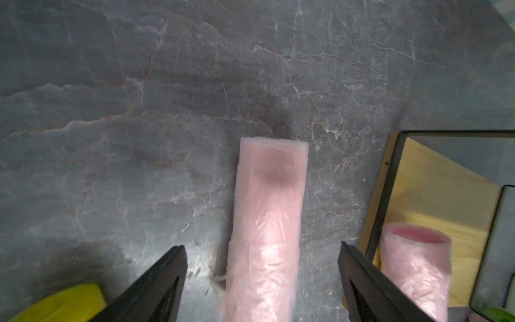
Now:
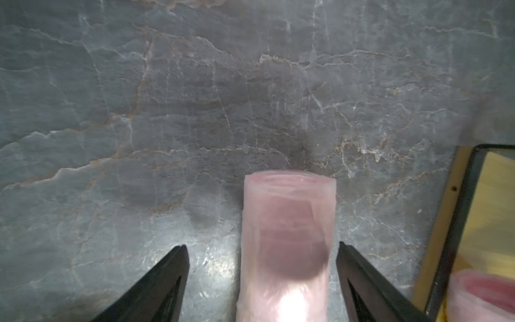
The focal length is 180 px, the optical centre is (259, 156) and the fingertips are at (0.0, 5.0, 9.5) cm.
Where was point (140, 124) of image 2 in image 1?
[151, 89]
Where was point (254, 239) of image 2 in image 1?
[249, 180]
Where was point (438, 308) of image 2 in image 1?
[374, 252]
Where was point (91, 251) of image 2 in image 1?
[96, 199]
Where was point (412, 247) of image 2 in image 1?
[359, 207]
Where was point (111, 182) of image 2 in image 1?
[120, 137]
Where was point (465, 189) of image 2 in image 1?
[393, 163]
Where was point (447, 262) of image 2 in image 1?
[381, 217]
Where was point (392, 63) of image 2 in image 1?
[348, 66]
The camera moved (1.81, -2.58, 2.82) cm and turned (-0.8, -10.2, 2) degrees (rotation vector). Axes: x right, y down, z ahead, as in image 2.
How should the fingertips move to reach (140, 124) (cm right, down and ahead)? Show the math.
Match in image 1: (151, 89)
Lens distortion: small
Without the rotation = (151, 89) rotated by (0.8, 10.2, -2) degrees = (188, 95)
Shift in x = 188 - 140 = 48 px
Pixels from centre = 188 - 259 = -71 px
Depth = (focal length * move right - pixels from centre * move ahead) / shift = (180 * 1.81 - (-71) * 2.82) / 48 = (325.8 - (-200.22)) / 48 = 526.02 / 48 = 11.0 cm
Right of the camera: about -7.3 cm
Down from the camera: about -1.8 cm
From the fingertips = (right, down, depth) - fingertips = (-7.3, -1.8, 11.0) - (0.0, 5.0, 9.5) = (-7.3, -6.8, 1.5) cm
Between the fingers? no
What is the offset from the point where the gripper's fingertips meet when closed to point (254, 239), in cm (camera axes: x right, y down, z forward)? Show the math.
Match in image 1: (249, 180)
Lens distortion: small
Without the rotation = (249, 180) rotated by (0.8, 10.2, -2) degrees = (282, 177)
Shift in y = 177 - 239 = -62 px
Pixels from centre = 177 - 156 = 21 px
Depth = (focal length * move down - pixels from centre * move ahead) / shift = (180 * (-2.58) - 21 * 2.82) / (-62) = (-464.4 - 59.22) / (-62) = -523.62 / (-62) = 8.4 cm
Right of the camera: about -0.2 cm
Down from the camera: about 3.6 cm
From the fingertips = (right, down, depth) - fingertips = (-0.2, 3.6, 8.4) - (0.0, 5.0, 9.5) = (-0.2, -1.4, -1.1) cm
Between the fingers? maybe
